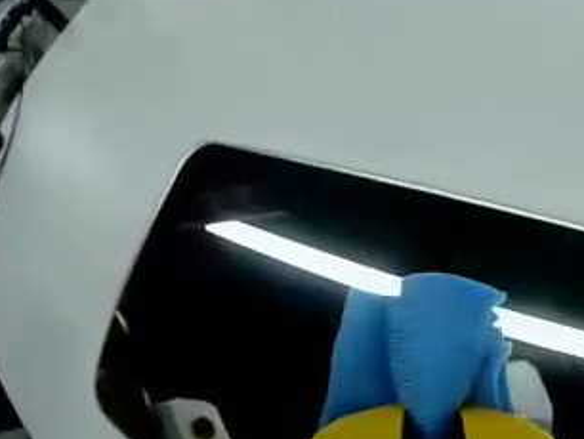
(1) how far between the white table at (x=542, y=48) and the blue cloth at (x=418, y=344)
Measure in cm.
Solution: 16.4
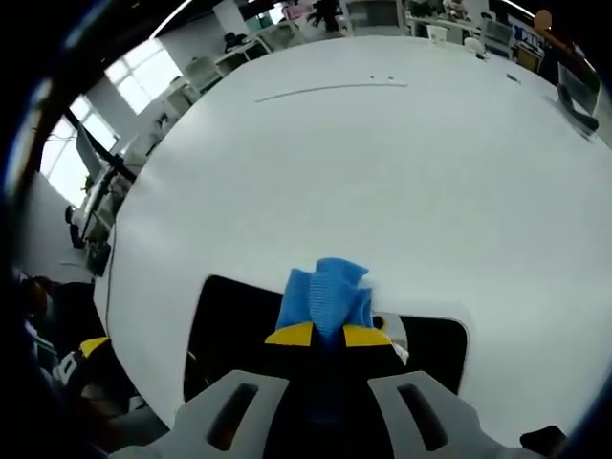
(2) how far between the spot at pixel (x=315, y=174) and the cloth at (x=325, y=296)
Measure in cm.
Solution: 13.5
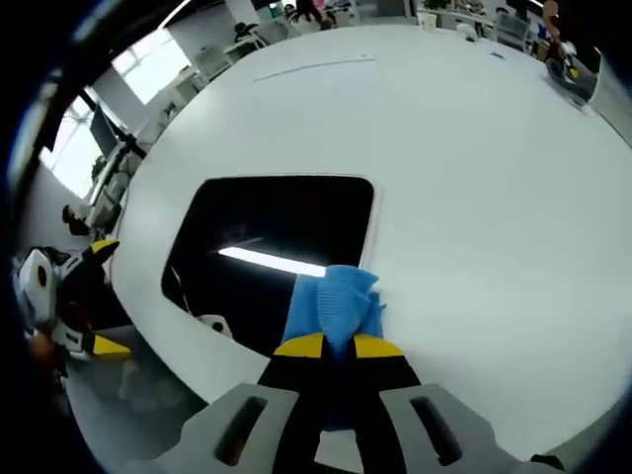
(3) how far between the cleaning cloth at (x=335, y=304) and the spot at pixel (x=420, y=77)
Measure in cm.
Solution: 35.9
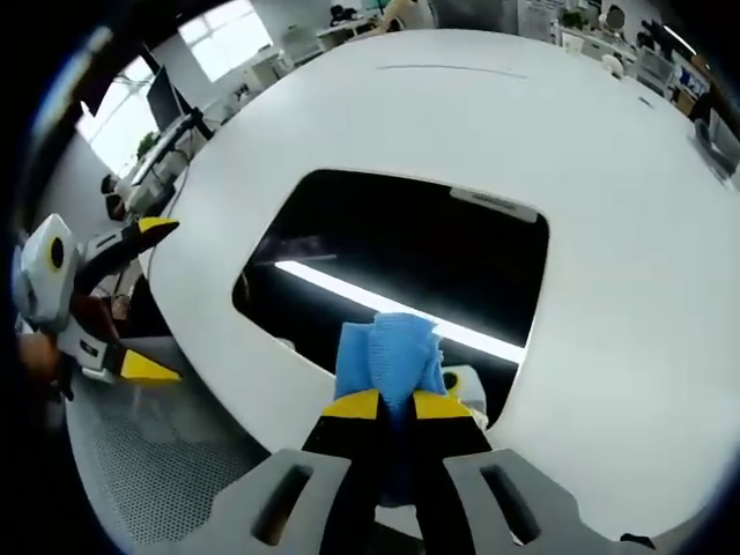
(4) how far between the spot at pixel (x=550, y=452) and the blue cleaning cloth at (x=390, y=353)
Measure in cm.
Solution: 12.3
